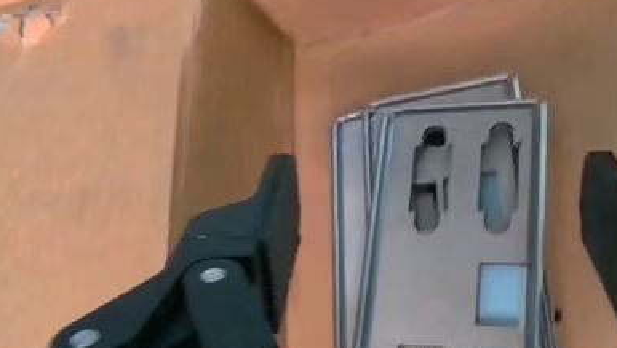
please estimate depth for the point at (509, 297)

16.6 cm

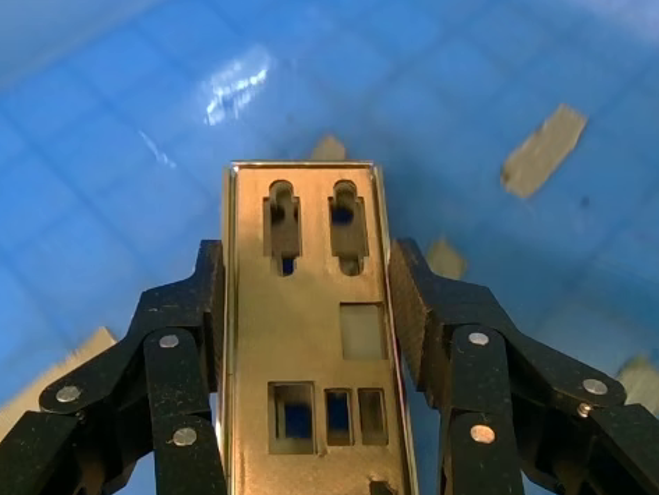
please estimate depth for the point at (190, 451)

8.7 cm

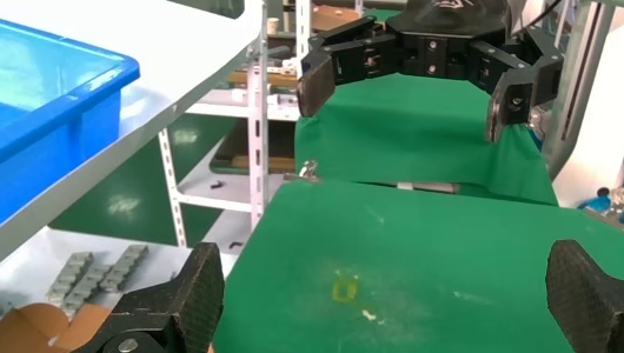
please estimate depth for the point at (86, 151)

38.3 cm

